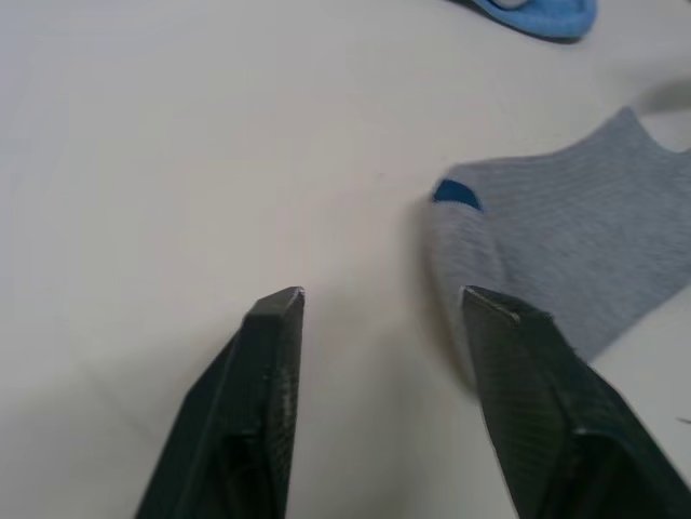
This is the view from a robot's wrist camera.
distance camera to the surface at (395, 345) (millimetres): 120
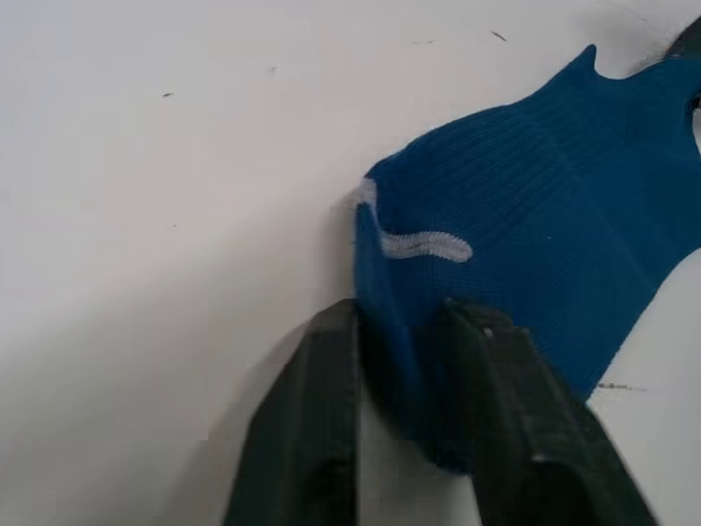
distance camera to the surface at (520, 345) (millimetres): 75
